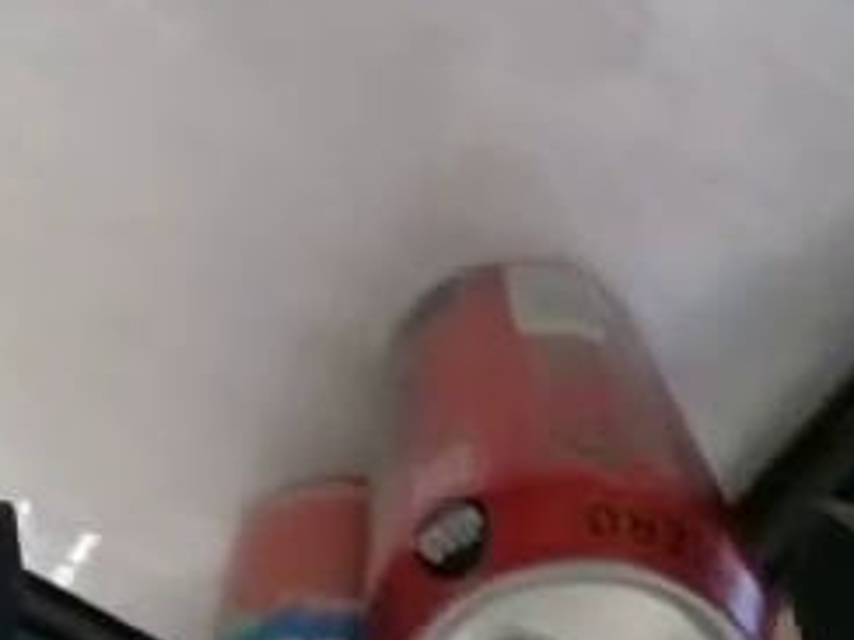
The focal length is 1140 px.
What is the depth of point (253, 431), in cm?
29.4
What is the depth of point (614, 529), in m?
0.165
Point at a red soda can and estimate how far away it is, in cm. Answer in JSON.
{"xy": [572, 599], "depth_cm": 16.3}
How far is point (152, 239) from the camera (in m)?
0.274
